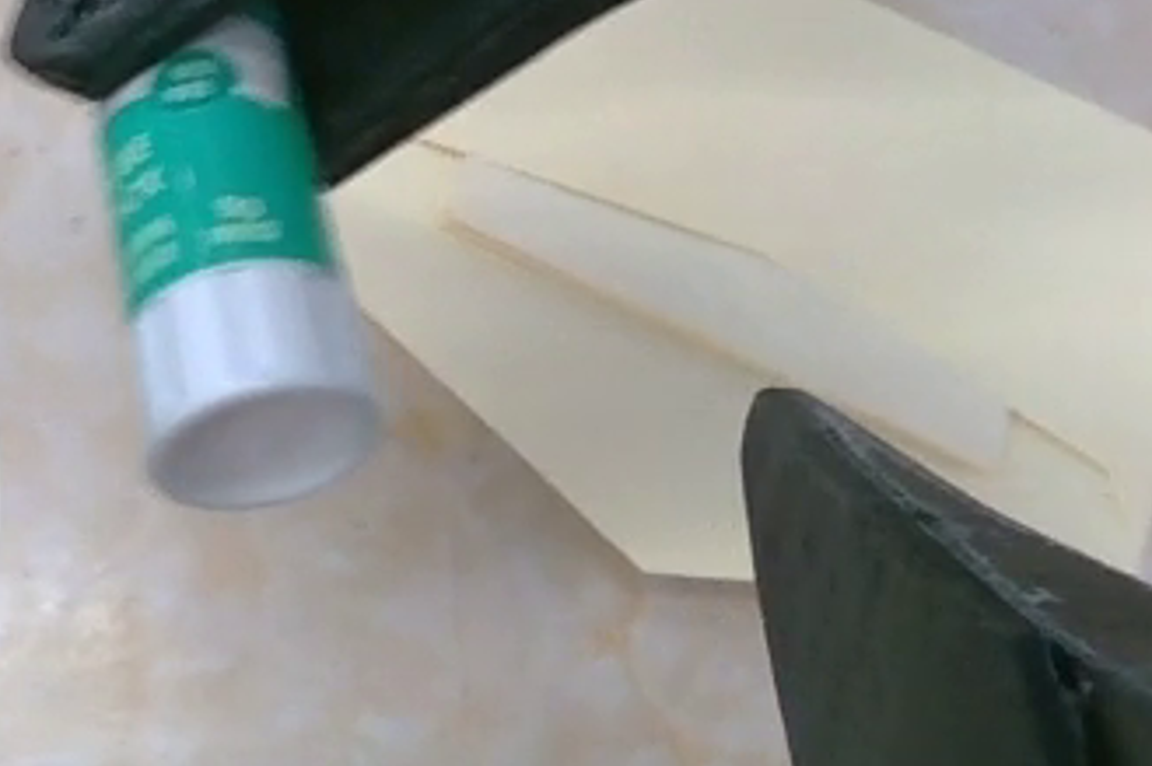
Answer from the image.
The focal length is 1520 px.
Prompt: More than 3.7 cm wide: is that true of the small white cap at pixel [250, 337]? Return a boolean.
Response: False

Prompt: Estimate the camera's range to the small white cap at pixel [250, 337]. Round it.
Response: Close to 12 cm.

